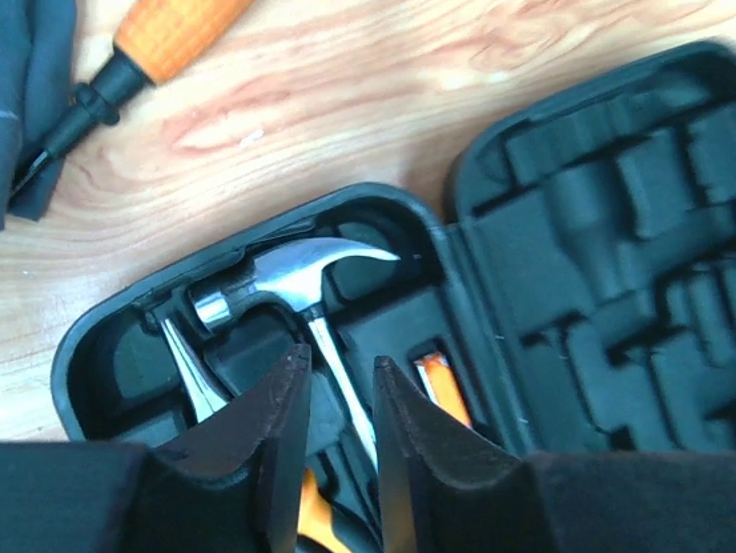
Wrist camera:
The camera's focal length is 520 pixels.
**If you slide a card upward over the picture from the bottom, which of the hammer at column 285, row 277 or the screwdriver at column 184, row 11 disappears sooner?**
The hammer

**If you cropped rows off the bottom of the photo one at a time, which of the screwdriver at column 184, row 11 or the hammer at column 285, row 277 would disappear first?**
The hammer

